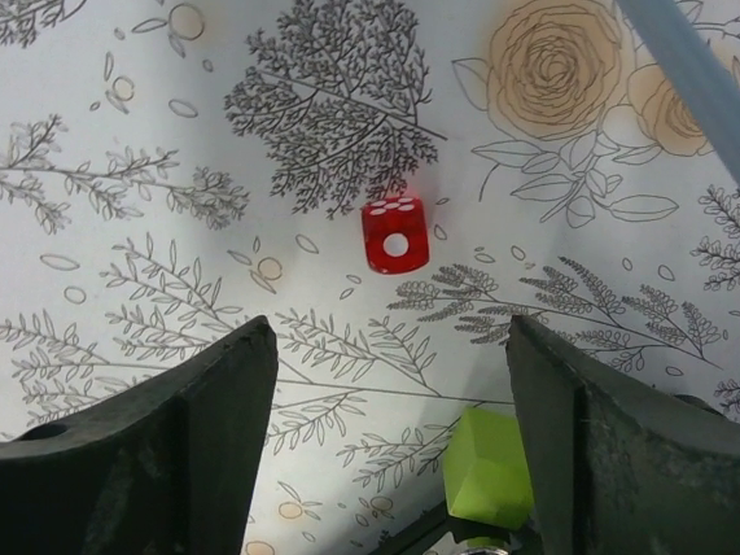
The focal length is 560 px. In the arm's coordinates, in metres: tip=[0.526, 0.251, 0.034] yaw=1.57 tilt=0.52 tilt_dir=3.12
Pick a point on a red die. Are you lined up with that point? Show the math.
Red die: at (393, 217)
Spot straight below the gripper: (393, 280)
Gap right in the picture ≈ 0.000 m
Gap up in the picture ≈ 0.025 m
Picture right, in the arm's axes = (cos(yaw), sin(yaw)) = (cos(1.57), sin(1.57)) = (0.001, 1.000)
Picture up, in the arm's axes = (-sin(yaw), cos(yaw)) = (-1.000, 0.001)
Move = gap right × picture right + gap up × picture up = 0.000 × (0.001, 1.000) + 0.025 × (-1.000, 0.001) = (-0.025, 0.000) m
Goal = tip + move = (0.526, 0.251) + (-0.025, 0.000) = (0.501, 0.251) m
Length of the move = √((-0.025)² + 0.000²) = 0.025 m
Lined up (within 0.02 m)? 0.025 ≥ 0.02, so no
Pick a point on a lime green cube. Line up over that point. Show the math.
Lime green cube: at (489, 489)
Spot straight below the gripper: (393, 280)
Gap right in the picture ≈ 0.029 m
Gap up in the picture ≈ -0.060 m
Picture right, in the arm's axes = (cos(yaw), sin(yaw)) = (cos(1.57), sin(1.57)) = (0.001, 1.000)
Picture up, in the arm's axes = (-sin(yaw), cos(yaw)) = (-1.000, 0.001)
Move = gap right × picture right + gap up × picture up = 0.029 × (0.001, 1.000) + (-0.060) × (-1.000, 0.001) = (0.060, 0.029) m
Goal = tip + move = (0.526, 0.251) + (0.060, 0.029) = (0.586, 0.280) m
Length of the move = √(0.060² + 0.029²) = 0.067 m
Lined up to begin with (within 0.02 m)? 0.067 ≥ 0.02, so no
